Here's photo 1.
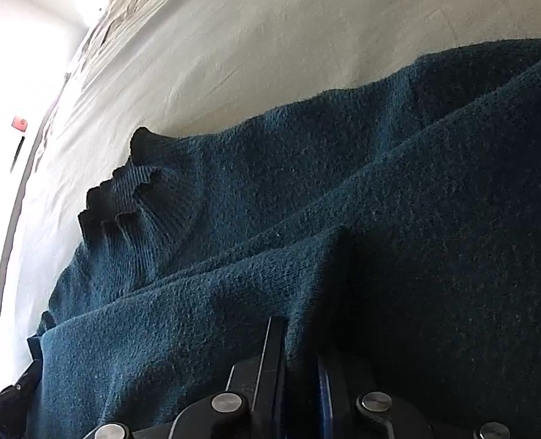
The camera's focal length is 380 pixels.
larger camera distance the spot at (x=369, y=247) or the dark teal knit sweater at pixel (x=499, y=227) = spot at (x=369, y=247)
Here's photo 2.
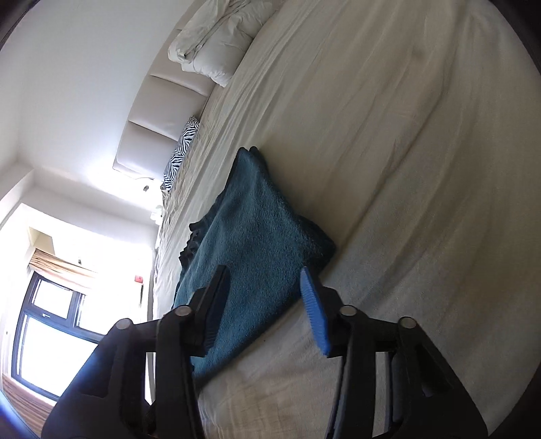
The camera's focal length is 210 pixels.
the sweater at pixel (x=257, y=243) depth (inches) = 7.3
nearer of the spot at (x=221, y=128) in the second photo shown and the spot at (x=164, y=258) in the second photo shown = spot at (x=221, y=128) in the second photo shown
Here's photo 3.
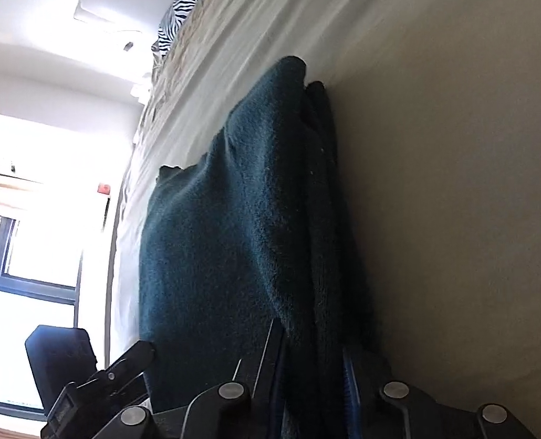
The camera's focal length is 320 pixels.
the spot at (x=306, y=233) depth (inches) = 4.8
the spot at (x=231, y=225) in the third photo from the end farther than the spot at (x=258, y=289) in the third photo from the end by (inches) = 1.3
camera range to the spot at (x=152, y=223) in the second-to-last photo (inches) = 86.9
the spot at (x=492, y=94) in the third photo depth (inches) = 4.2
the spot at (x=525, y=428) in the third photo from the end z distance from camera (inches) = 2.5
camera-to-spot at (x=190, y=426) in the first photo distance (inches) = 2.6
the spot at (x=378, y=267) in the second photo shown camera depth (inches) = 3.8
